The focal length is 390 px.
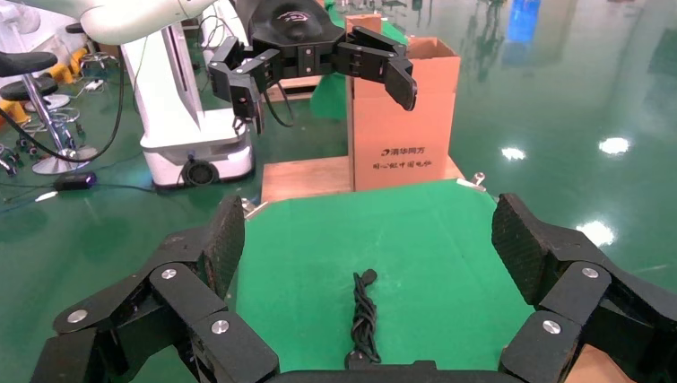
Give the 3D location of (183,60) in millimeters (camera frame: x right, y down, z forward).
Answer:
(-831, -702, 2095)

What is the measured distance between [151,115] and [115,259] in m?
0.80

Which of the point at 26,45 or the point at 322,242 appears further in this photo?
the point at 26,45

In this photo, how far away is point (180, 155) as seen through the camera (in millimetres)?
2271

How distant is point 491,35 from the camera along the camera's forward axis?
4096 millimetres

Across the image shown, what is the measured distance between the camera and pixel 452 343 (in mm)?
618

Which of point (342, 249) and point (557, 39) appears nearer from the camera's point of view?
point (342, 249)

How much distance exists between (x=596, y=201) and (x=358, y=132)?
118.2cm

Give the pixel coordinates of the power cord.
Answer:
(363, 318)

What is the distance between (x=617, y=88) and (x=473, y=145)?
1475 mm

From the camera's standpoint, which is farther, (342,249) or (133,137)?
(133,137)

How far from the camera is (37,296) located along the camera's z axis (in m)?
1.70

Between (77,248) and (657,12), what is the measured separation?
612.1cm

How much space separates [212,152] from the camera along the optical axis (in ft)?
7.57

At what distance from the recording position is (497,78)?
3127mm

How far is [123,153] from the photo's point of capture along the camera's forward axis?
9.069 ft

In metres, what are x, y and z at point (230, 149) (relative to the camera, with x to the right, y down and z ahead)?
(-0.641, -0.250, 2.322)

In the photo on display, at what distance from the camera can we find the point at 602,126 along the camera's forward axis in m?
2.38
